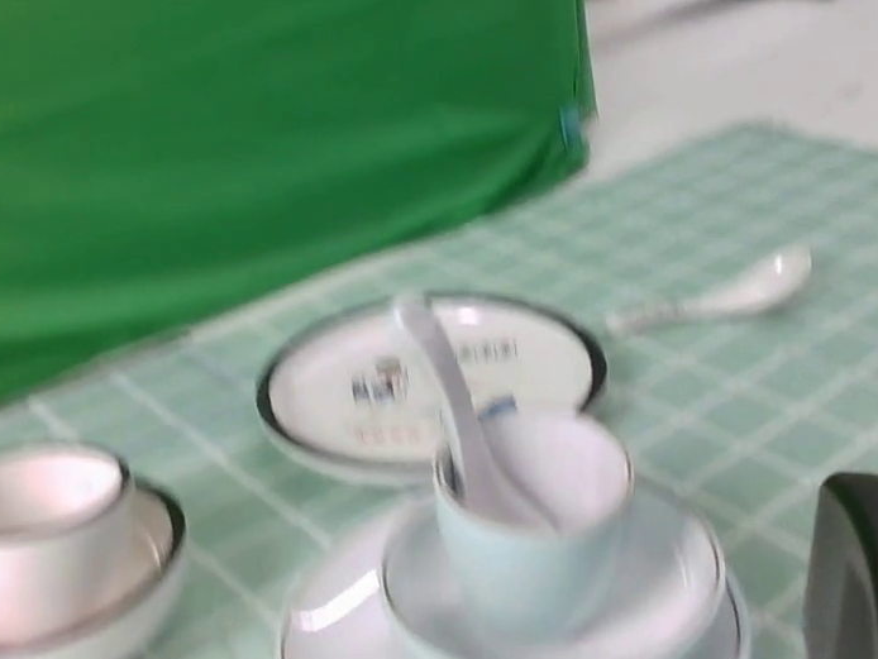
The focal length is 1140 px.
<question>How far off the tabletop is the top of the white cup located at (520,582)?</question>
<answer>8.6 cm</answer>
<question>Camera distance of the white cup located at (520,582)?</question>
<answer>40.7 cm</answer>
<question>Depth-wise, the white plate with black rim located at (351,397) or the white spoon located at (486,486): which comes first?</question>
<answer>The white spoon</answer>
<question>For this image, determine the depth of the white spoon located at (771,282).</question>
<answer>69.9 cm</answer>
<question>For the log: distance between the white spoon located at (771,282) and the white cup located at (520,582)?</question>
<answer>35.3 cm</answer>
